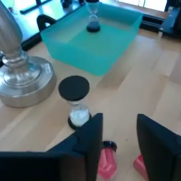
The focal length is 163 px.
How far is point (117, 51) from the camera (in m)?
0.42
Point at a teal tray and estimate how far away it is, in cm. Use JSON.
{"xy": [92, 36], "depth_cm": 52.1}
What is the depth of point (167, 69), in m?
0.42
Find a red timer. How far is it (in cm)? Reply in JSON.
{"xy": [106, 160], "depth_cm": 23.8}
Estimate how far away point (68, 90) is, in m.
0.24
